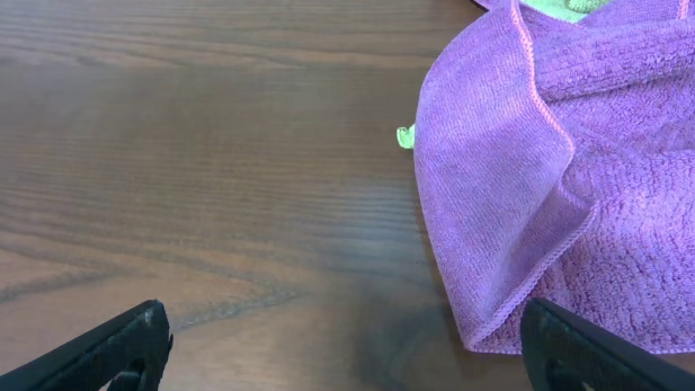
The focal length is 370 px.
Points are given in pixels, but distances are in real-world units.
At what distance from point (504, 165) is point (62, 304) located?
0.831ft

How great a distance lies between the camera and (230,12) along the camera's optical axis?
1.123ft

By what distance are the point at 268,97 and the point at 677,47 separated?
0.242 meters

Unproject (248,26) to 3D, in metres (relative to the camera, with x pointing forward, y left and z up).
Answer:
(0.329, 0.091, 0.154)

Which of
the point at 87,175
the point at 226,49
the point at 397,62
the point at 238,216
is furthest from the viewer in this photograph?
the point at 226,49

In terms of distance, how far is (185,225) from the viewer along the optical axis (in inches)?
8.72

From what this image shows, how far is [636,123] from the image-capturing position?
214 mm

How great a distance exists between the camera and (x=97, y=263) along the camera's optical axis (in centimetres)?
21.2

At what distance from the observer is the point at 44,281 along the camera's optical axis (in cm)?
20.8

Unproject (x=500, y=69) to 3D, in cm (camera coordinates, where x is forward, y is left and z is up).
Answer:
(19.4, -8.1, 6.7)

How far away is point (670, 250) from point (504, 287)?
0.093 metres

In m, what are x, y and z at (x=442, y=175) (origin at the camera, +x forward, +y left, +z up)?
(0.199, -0.051, 0.011)

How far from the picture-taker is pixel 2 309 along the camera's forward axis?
0.200 meters

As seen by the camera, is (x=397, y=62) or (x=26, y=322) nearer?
(x=26, y=322)

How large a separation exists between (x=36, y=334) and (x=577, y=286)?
0.281 m

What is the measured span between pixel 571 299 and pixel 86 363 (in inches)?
7.54

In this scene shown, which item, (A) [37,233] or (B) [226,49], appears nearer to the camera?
(A) [37,233]

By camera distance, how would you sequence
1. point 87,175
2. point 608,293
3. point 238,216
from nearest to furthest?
point 608,293 < point 238,216 < point 87,175

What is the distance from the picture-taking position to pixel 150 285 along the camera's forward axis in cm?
20.2

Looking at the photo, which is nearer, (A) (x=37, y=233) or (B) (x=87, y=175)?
(A) (x=37, y=233)

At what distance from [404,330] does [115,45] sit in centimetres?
34.7

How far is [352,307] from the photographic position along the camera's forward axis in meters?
0.191

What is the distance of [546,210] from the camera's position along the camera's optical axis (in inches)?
7.17
